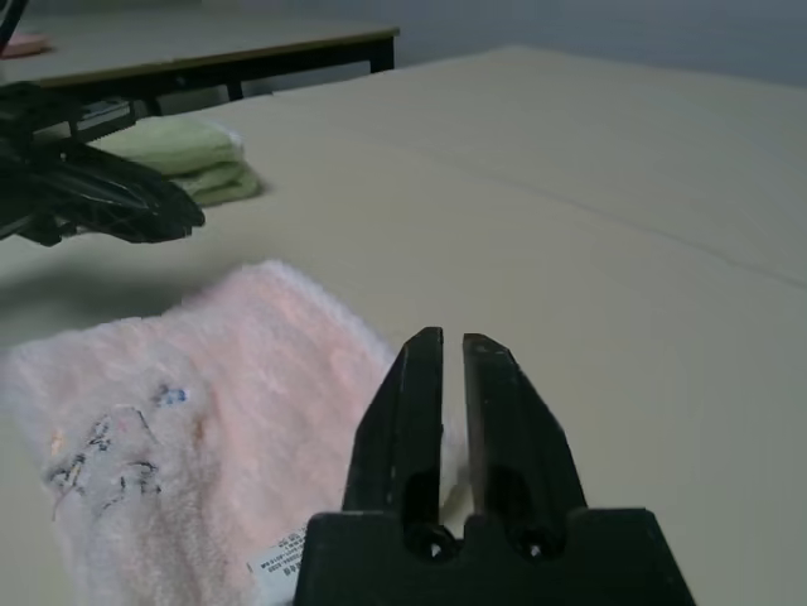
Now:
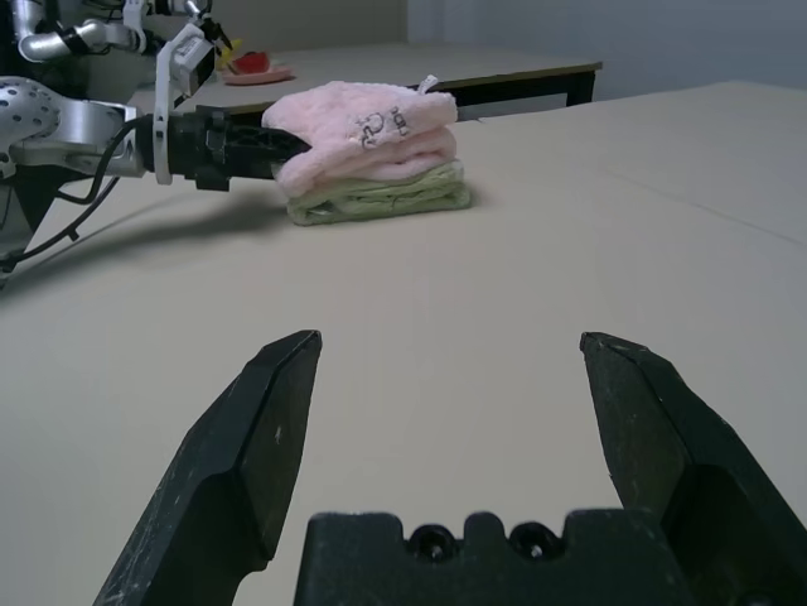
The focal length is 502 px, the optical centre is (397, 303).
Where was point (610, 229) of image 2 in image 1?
[404, 205]
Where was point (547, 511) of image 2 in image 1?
hidden
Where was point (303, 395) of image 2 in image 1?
on the gripper
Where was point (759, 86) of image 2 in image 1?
[532, 53]
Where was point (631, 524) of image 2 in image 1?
on the gripper
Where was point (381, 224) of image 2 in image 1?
hidden
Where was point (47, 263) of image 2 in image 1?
out of view
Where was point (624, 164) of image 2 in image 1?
[418, 135]
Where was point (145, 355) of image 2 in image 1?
out of view
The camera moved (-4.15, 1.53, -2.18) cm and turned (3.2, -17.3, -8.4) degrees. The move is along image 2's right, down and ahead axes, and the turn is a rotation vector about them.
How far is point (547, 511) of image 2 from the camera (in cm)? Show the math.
Match in image 1: hidden, so can't triangulate
Depth ≈ 19.8 cm
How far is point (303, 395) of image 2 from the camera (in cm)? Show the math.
Match in image 1: it moves with the camera, so can't triangulate
Depth ≈ 11.2 cm
